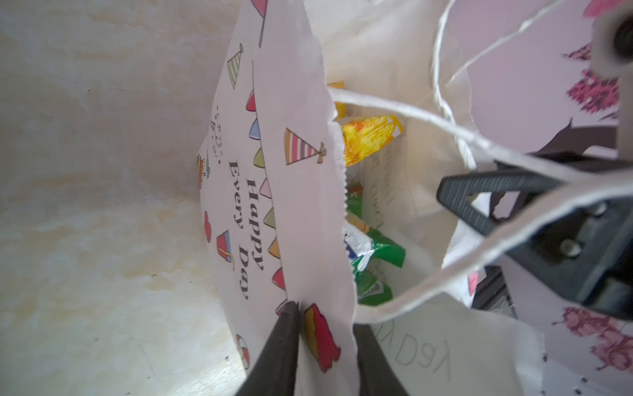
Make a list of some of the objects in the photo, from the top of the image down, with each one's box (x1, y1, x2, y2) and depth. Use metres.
1. yellow snack packet: [342, 116, 403, 166], 0.159 m
2. green snack packet: [347, 212, 406, 268], 0.162 m

